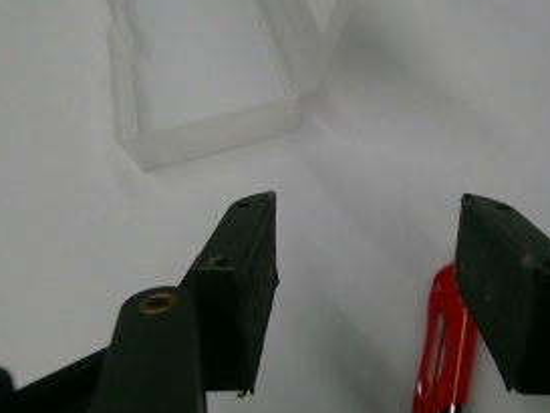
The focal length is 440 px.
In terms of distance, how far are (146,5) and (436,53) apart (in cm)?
15.9

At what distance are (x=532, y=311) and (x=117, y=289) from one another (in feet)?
0.443

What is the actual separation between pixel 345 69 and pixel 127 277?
129mm

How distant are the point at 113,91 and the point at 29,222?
71mm

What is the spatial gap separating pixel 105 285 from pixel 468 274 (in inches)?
4.89

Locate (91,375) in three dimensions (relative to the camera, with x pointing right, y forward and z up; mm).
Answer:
(-27, 68, -25)

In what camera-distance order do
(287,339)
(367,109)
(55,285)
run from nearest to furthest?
(287,339)
(55,285)
(367,109)

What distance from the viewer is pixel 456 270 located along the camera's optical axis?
0.103 m

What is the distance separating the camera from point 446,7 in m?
0.216

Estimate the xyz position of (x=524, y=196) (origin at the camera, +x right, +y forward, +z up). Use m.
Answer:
(0.095, 0.156, 0.004)

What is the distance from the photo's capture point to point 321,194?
16.9cm

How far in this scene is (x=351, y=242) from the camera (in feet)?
0.515

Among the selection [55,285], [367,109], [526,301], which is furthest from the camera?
[367,109]

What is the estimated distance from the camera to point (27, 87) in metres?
0.223

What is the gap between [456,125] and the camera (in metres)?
0.177

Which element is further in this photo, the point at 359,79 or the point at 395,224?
the point at 359,79

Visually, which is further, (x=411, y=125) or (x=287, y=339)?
(x=411, y=125)

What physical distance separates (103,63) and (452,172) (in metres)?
0.175

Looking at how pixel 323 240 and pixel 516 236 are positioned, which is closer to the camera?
pixel 516 236

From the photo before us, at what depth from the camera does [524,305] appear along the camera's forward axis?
0.225ft

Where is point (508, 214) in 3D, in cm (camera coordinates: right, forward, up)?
(4.8, 8.4, -0.2)

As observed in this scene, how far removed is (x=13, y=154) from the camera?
0.659 ft

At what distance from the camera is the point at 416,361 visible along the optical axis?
0.134 meters
